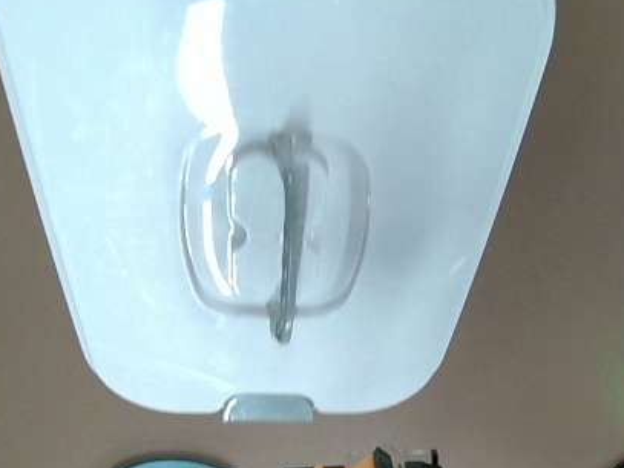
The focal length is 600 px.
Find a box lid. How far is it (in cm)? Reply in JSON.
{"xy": [137, 120], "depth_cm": 26.5}
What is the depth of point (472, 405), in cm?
71.1
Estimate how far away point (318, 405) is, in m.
0.422
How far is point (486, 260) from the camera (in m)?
0.551
